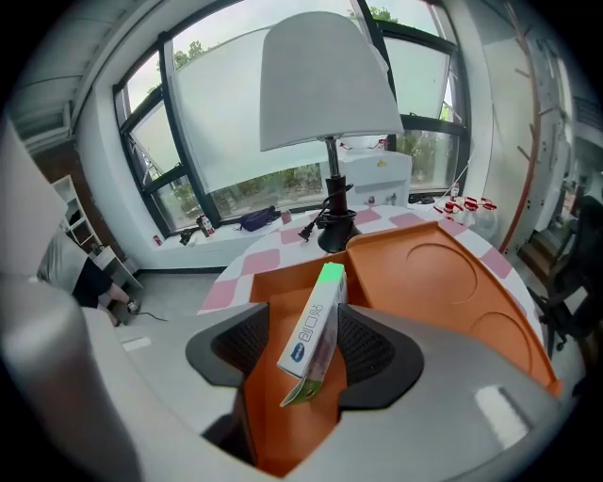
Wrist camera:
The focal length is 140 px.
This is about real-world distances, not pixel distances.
What's the as-the-crow-flies distance from the spot at pixel (x=234, y=231) to the spot at pixel (x=210, y=208)? Tell me briefly.
The distance is about 379 mm.
From the camera, how far is the spot at pixel (x=234, y=231)? Tell me briefly.
About 1200 mm.
Depth to the spot at pixel (x=293, y=112), please. Tell me briefly.
The depth is 121 mm.
Can you tell how much farther the camera is from the spot at pixel (x=251, y=156) than from the spot at pixel (x=309, y=124)? Tell me briefly.
Estimated 931 mm.
